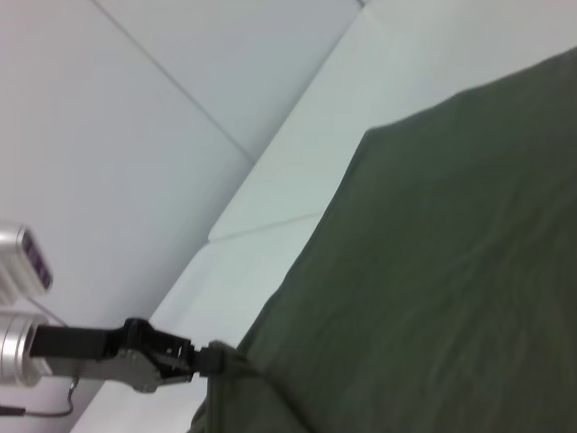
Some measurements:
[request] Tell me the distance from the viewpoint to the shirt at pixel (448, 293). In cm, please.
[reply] 44.5 cm
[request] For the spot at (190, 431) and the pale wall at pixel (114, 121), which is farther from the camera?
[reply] the pale wall at pixel (114, 121)
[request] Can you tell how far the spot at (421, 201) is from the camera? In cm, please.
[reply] 56.1 cm
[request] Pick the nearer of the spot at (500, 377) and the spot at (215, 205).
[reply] the spot at (500, 377)
